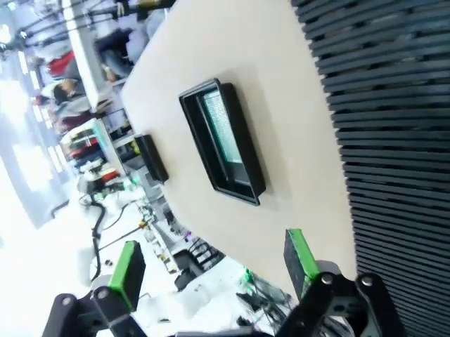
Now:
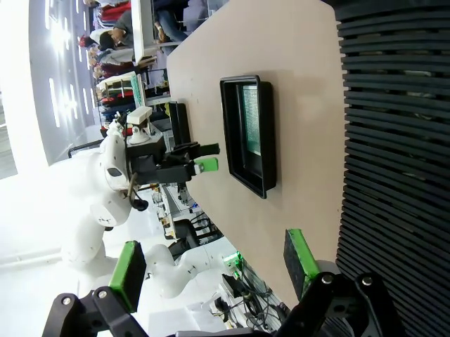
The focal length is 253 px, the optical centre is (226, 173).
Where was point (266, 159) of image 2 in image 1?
[249, 163]
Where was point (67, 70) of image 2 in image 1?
[29, 132]
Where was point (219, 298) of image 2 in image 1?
[240, 317]
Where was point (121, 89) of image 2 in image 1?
[87, 138]
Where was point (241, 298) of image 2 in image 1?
[262, 311]
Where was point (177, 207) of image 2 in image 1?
[172, 240]
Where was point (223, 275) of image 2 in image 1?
[237, 294]
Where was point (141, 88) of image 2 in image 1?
[106, 133]
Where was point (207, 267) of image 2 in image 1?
[218, 291]
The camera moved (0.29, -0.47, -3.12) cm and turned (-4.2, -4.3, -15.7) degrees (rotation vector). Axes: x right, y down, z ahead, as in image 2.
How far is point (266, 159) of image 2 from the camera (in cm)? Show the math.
Same point in image 1: (249, 163)
Lens distortion: small
Corrected for the turn = (249, 163) rotated by (4.2, 4.3, 15.7) degrees = (273, 154)
Parallax in x = 273 - 266 = 7 px, too small to triangulate
Depth ≈ 37.9 cm
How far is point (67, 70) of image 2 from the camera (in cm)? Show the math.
Same point in image 1: (29, 132)
Lens distortion: too large to triangulate
Depth ≈ 547.8 cm
